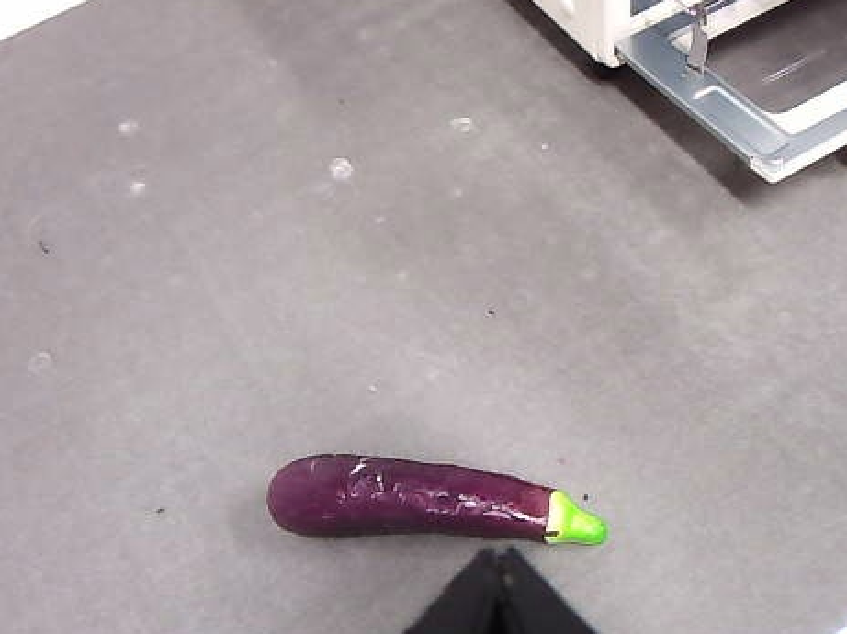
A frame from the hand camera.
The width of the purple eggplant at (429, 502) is 3.4 centimetres.
